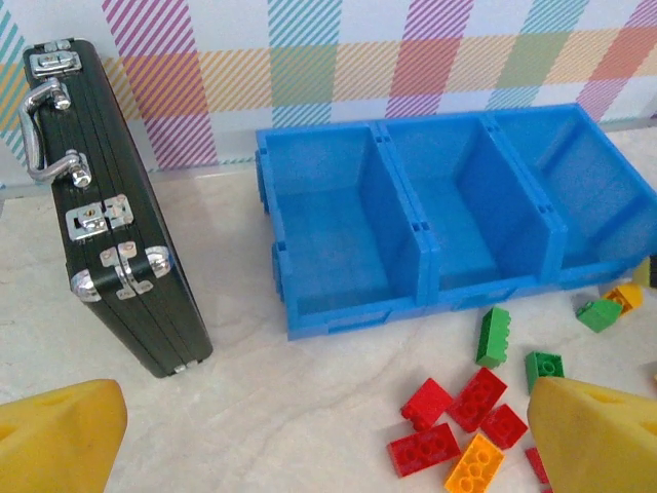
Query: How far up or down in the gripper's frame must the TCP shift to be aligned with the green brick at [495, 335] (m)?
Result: The gripper should go 0.214 metres down.
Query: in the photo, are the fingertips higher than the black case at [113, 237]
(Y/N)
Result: N.
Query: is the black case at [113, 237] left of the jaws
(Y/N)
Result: Y
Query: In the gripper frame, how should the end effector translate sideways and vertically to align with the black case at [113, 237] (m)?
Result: Move 0.140 metres to the left and 0.039 metres down.
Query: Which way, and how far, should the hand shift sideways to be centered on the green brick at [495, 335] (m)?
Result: About 0.194 metres to the right.
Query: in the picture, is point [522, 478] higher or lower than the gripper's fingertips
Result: Point [522, 478] is lower in the picture.
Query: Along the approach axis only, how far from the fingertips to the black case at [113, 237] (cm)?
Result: 17.6 centimetres or so.
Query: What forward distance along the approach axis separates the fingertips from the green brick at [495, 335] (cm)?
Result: About 29.3 centimetres along the axis.
